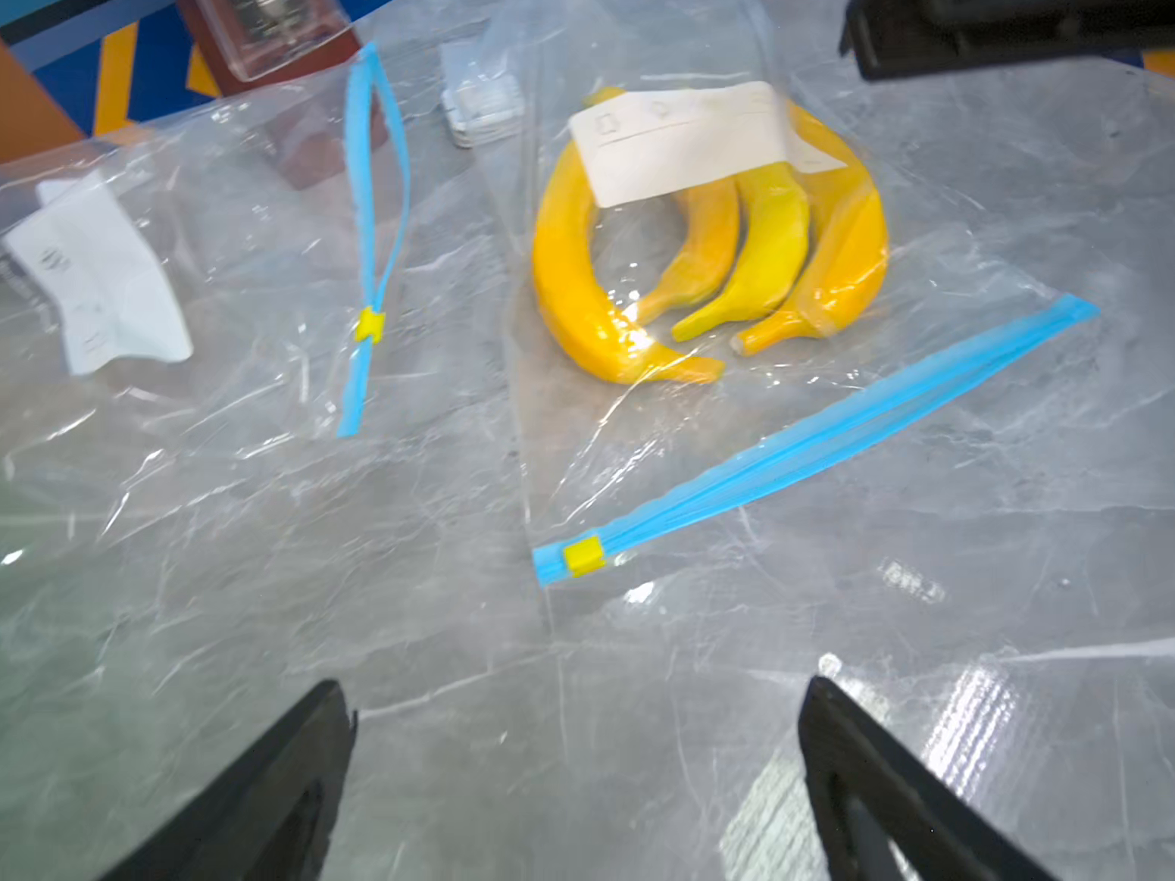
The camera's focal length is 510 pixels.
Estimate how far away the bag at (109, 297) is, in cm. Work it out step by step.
Physical size: about 18.9 cm
Endpoints: (62, 150), (178, 511)
Size in the image = sqrt((178 - 62)^2 + (511 - 150)^2) = 379 px
Distance from the camera = focal length * physical size / size in the image = 510 * 18.9 / 379 = 25.4 cm
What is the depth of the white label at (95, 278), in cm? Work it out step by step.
Physical size: about 9.7 cm
Endpoints: (46, 181), (135, 357)
Size in the image = sqrt((135 - 46)^2 + (357 - 181)^2) = 197 px
Distance from the camera = focal length * physical size / size in the image = 510 * 9.7 / 197 = 25.1 cm
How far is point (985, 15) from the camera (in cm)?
9.3
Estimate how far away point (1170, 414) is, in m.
0.235
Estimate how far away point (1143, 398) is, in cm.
23.9
